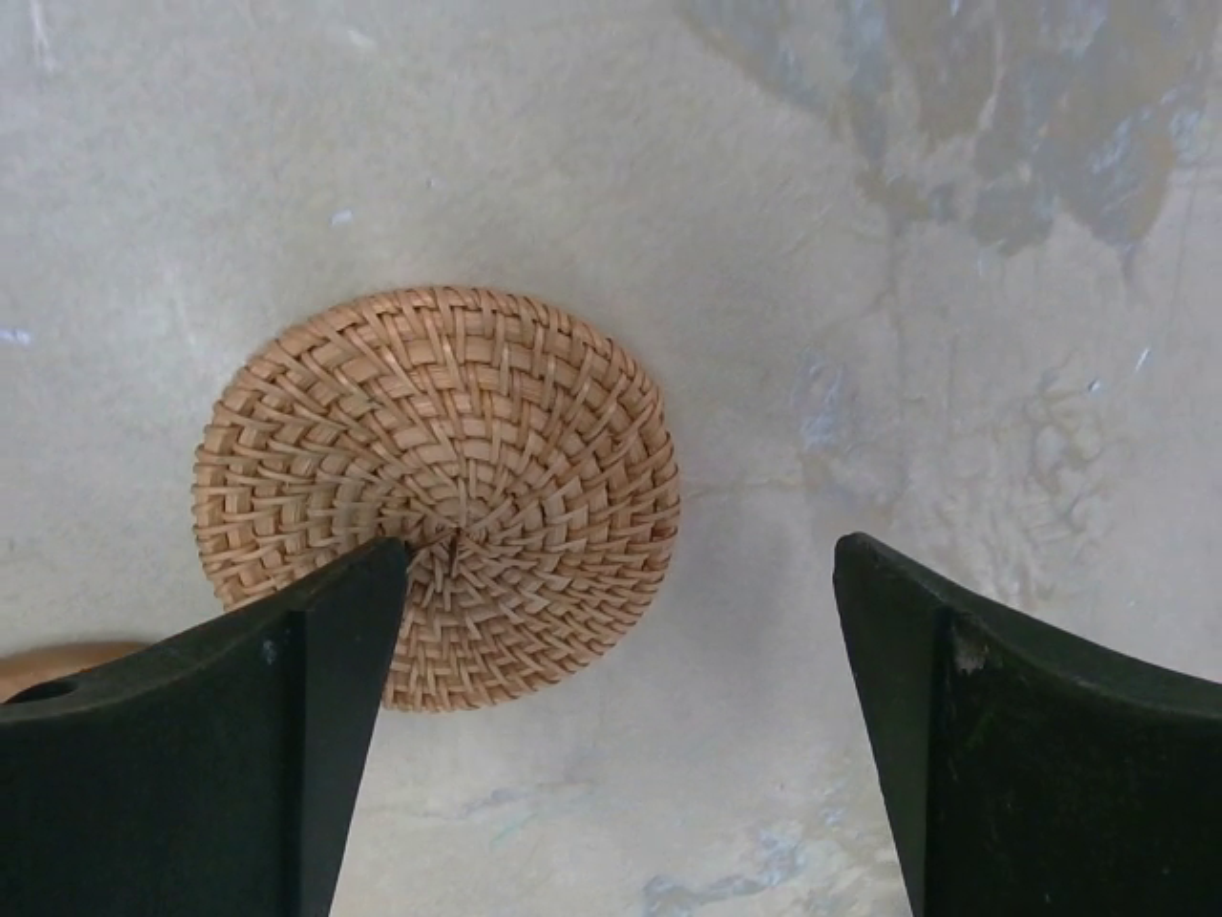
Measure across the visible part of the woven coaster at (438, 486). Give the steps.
True size ≈ 9.5 cm
Edges: (193, 498), (678, 498)
Apparent size = 678 − 193 = 485 px
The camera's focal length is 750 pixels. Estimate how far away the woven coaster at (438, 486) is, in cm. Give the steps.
Depth = focal length × true size / apparent size = 750 × 9.5 / 485 = 14.7 cm
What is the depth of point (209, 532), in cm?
14.1
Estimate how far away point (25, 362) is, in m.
0.127
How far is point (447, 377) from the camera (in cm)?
14.1
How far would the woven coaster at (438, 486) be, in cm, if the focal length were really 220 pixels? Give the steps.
Depth = focal length × true size / apparent size = 220 × 9.5 / 485 = 4.3 cm
